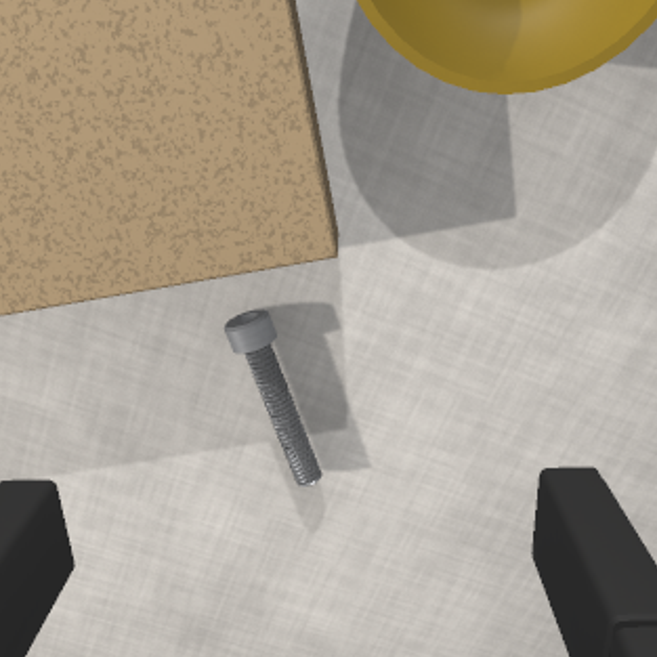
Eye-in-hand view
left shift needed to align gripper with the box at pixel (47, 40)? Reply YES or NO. YES
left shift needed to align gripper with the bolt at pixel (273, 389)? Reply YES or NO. YES
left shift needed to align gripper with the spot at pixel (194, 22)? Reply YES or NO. YES
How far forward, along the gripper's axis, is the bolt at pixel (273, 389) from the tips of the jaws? approximately 11.5 cm
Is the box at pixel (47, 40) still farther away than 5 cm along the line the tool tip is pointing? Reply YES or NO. YES
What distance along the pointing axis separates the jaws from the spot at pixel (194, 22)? approximately 9.4 cm
